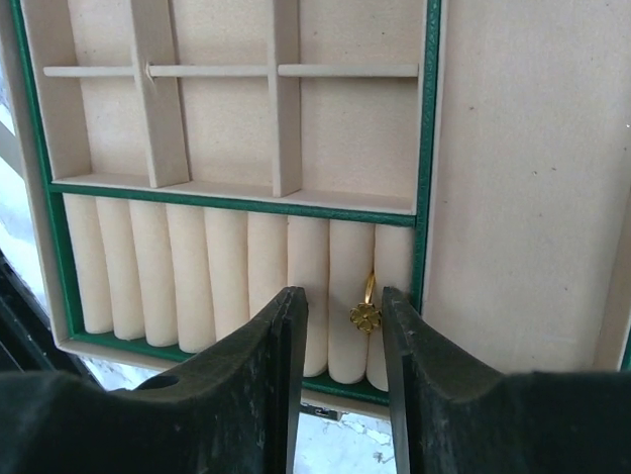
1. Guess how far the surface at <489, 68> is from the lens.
Somewhere near 12.7 centimetres.
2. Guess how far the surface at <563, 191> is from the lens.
Somewhere near 12.7 centimetres.
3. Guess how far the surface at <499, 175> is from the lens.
Somewhere near 13.4 centimetres.
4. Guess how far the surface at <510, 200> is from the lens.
Somewhere near 13.4 centimetres.
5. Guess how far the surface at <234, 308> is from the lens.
Somewhere near 16.9 centimetres.
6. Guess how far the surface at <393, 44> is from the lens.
Somewhere near 13.2 centimetres.
